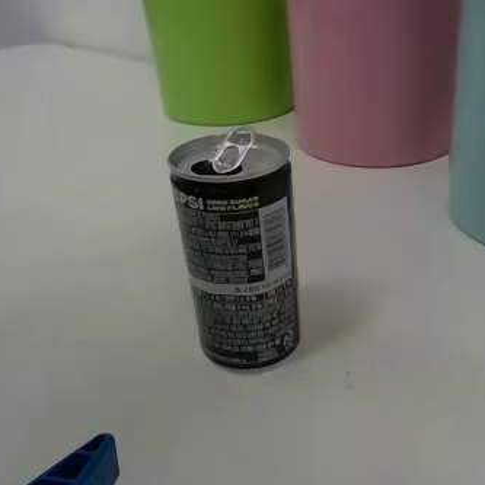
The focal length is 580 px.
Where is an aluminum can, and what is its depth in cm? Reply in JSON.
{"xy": [232, 248], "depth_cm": 24.2}
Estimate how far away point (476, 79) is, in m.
0.338
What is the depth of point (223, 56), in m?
0.552
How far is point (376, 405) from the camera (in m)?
0.262
